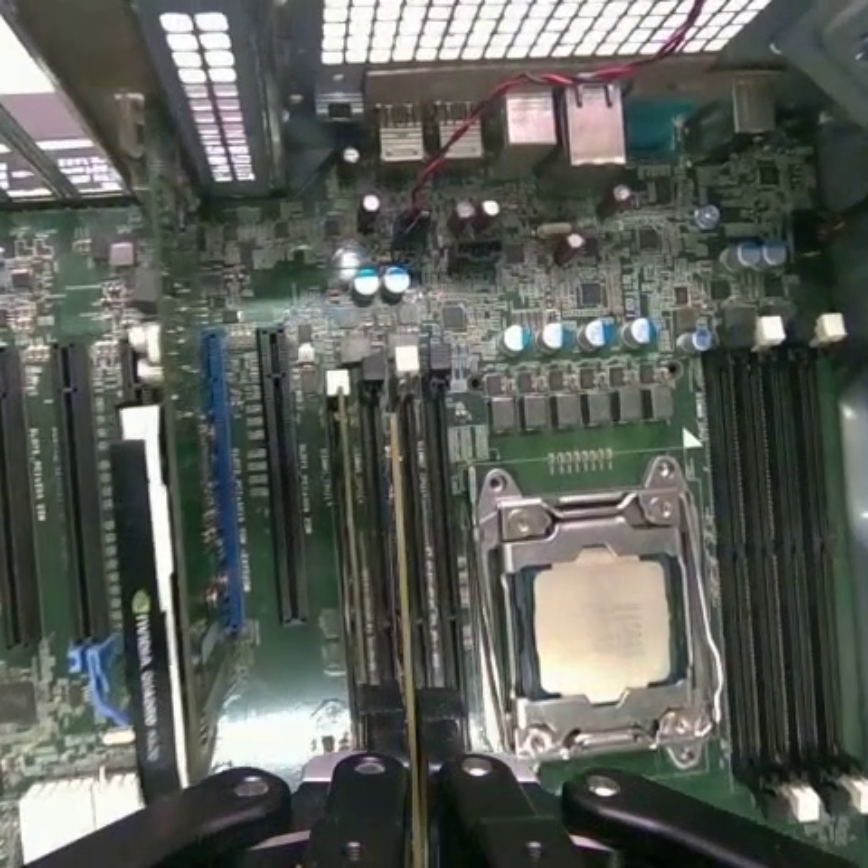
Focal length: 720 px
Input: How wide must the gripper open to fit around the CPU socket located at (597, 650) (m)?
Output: 0.076
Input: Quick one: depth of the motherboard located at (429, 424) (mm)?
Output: 226
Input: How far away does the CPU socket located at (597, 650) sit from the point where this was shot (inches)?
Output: 8.8
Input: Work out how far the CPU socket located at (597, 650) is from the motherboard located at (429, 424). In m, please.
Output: 0.089
